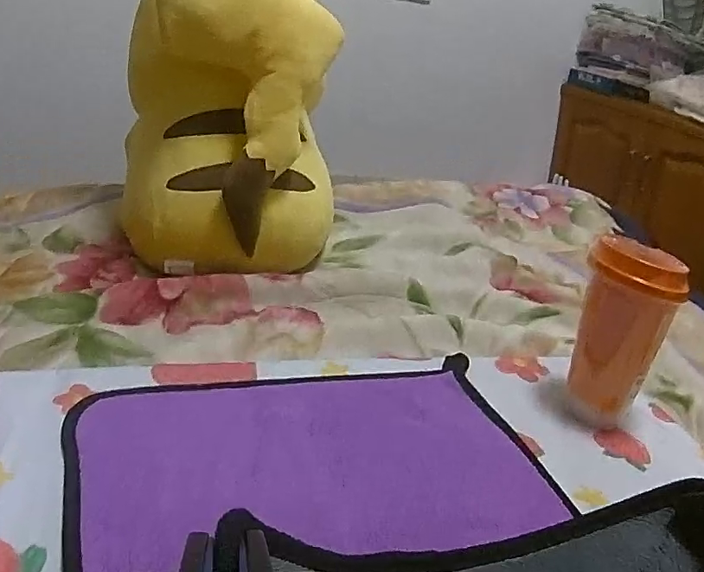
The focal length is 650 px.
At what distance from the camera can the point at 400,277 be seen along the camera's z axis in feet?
2.35

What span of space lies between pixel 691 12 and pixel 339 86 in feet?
4.04

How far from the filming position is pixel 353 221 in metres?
0.89

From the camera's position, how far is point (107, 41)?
1.42 m

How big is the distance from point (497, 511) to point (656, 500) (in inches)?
5.16

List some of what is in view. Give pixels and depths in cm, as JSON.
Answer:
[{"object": "towel", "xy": [311, 456], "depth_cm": 36.9}, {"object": "orange lidded cup", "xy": [627, 327], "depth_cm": 43.5}, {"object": "yellow plush toy", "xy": [229, 112], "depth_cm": 62.9}]

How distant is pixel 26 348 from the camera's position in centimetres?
47.7

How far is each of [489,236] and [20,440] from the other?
73.5 cm

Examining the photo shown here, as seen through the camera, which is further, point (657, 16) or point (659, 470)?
point (657, 16)

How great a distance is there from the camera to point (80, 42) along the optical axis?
1398 millimetres

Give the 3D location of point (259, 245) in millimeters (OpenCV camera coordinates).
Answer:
(-93, -42, 646)

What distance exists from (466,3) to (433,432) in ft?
5.33

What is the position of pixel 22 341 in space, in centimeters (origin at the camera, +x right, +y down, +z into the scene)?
(-27.2, 4.0, 48.3)

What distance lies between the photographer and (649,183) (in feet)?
5.36

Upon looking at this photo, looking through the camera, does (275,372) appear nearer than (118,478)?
No

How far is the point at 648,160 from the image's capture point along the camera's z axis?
1.63m

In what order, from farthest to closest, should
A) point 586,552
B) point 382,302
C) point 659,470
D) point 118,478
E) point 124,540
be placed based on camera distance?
point 382,302 → point 659,470 → point 118,478 → point 124,540 → point 586,552

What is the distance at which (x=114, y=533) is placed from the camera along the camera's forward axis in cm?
28.2
